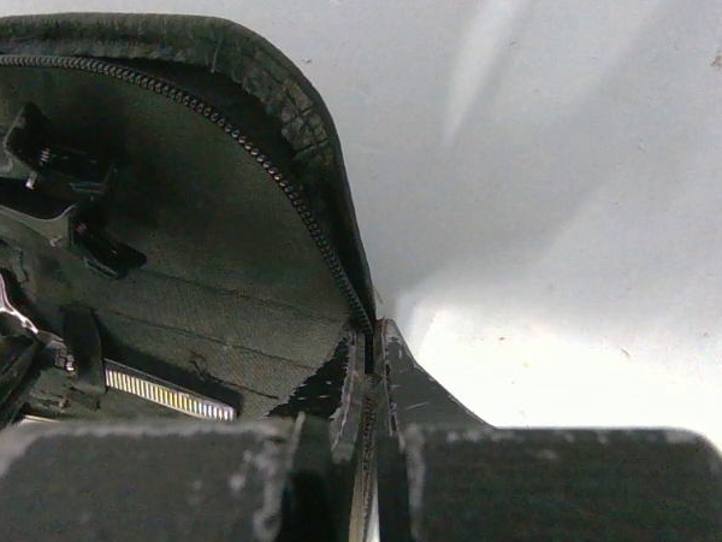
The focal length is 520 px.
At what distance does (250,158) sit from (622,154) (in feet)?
0.318

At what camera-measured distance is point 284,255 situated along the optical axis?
0.152m

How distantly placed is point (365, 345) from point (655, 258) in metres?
0.078

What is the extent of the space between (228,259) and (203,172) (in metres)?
0.028

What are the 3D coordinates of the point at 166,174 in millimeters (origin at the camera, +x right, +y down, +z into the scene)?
(-57, -29, 153)

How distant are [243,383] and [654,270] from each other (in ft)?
0.430

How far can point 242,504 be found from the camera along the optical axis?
3.2 cm

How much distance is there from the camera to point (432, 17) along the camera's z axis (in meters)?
0.145

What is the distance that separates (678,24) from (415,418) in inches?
4.55

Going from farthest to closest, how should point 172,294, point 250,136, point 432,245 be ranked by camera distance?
point 172,294 → point 432,245 → point 250,136

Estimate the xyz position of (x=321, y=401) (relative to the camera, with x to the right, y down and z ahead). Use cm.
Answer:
(-0.6, 2.2, 8.6)

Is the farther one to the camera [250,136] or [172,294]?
[172,294]

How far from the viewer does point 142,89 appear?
0.139 metres

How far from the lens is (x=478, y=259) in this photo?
0.149 metres

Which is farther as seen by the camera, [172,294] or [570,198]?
[172,294]

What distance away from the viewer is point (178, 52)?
0.428 feet

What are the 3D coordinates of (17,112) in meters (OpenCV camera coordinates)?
(-0.103, -0.047, 0.155)

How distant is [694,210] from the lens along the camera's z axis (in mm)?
126

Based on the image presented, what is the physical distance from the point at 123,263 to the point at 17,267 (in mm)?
66

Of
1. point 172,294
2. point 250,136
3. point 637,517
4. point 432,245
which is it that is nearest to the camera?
point 637,517

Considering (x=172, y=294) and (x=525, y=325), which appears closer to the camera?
(x=525, y=325)

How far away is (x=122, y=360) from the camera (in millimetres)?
199

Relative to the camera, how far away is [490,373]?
0.498 feet
